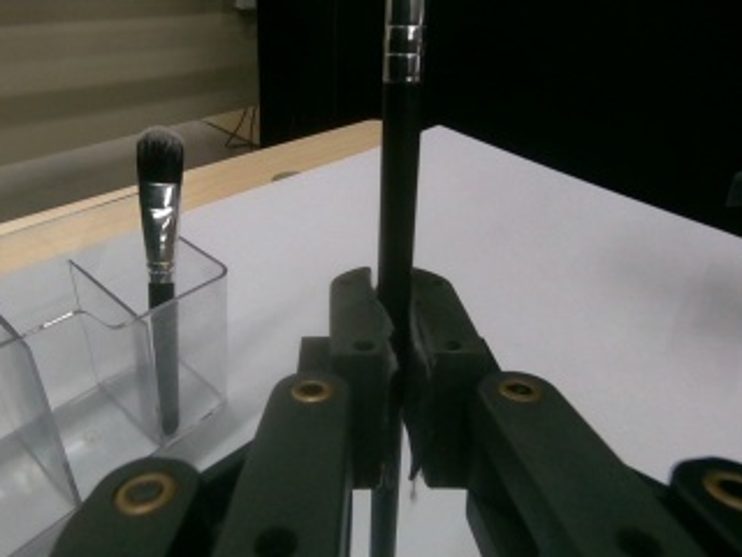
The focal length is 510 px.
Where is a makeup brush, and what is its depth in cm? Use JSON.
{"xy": [158, 145], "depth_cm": 22.0}
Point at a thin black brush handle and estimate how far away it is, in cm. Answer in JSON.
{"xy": [158, 288], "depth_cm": 22.8}
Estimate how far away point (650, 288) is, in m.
0.412
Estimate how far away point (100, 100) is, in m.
1.441
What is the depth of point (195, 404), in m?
0.244
